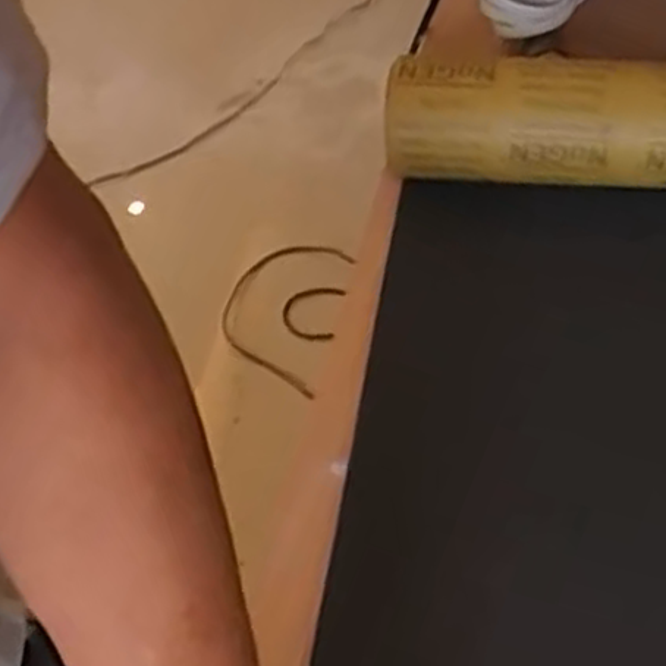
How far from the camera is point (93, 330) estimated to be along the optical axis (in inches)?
11.31

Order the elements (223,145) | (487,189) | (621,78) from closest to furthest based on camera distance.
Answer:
(621,78), (487,189), (223,145)

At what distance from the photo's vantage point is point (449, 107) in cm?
62.1

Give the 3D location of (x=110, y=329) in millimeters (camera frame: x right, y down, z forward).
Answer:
(-64, 0, 292)

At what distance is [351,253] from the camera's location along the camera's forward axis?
1616mm

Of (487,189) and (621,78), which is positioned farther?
(487,189)

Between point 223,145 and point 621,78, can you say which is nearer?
point 621,78

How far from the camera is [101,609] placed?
11.41 inches

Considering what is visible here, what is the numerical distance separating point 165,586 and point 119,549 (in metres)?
0.019

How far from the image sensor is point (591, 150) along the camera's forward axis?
61.0 centimetres

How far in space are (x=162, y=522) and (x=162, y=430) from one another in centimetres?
2.8

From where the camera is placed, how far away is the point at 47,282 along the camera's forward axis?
0.914 ft

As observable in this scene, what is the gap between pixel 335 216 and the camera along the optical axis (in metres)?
1.705

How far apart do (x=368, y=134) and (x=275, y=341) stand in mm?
419

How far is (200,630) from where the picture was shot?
30.0 cm

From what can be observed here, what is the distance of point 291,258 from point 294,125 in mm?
333

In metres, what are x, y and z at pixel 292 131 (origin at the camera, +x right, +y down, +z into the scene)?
(-0.069, -0.372, 1.882)

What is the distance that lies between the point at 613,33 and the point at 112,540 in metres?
0.609

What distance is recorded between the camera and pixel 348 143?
1766 mm

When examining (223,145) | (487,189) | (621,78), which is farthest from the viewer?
(223,145)

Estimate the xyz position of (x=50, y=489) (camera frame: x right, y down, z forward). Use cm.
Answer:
(-8.0, 4.5, 28.3)

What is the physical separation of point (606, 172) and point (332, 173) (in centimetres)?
116.0
